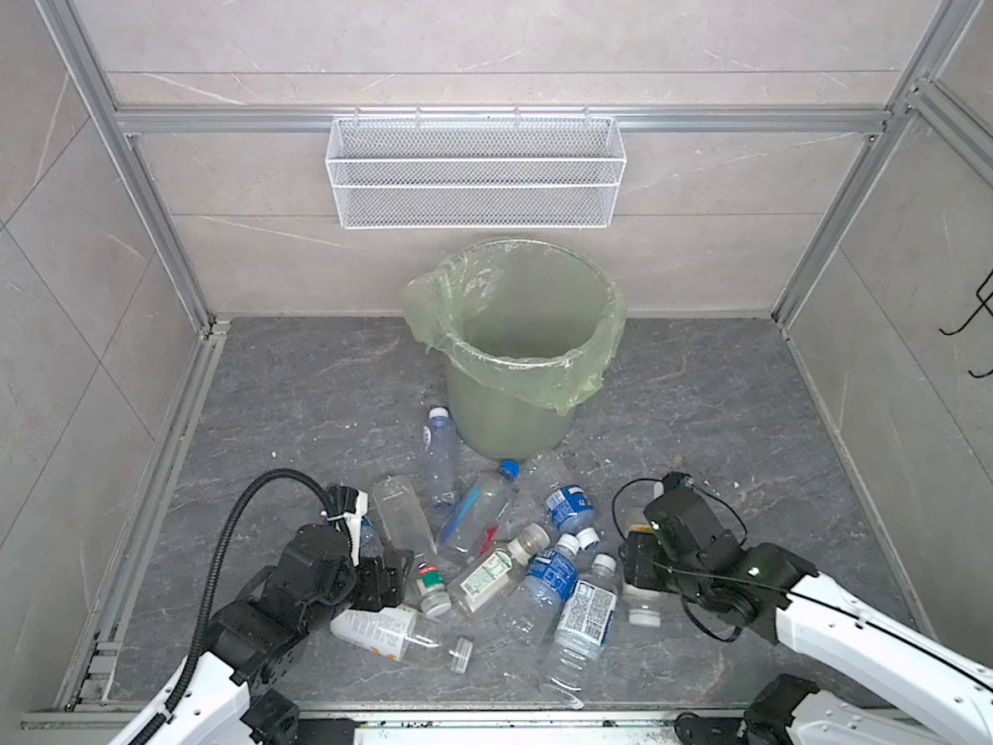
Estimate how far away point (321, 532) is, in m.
0.644
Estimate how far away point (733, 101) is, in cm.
92.5
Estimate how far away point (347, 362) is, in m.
1.158
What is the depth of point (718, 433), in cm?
105.9
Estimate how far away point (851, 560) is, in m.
0.916
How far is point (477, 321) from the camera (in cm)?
102.1
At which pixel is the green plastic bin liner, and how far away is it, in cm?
(521, 312), 98.1 cm
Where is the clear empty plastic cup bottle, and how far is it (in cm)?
(404, 509), 96.1 cm
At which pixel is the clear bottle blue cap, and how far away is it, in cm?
(482, 500), 95.7 cm
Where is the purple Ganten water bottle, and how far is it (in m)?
(441, 443), 1.028 m
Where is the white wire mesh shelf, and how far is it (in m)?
(410, 180), 0.952 m
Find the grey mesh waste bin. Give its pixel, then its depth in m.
(504, 423), 0.971 m
